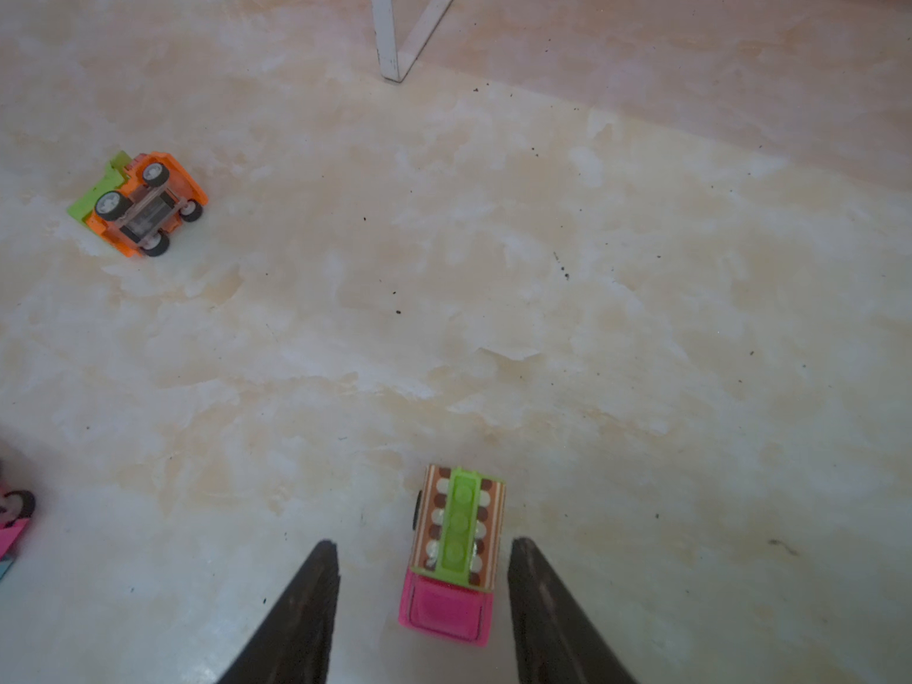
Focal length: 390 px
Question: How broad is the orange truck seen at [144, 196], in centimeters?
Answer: 4.7 cm

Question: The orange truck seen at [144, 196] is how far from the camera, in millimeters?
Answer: 183 mm

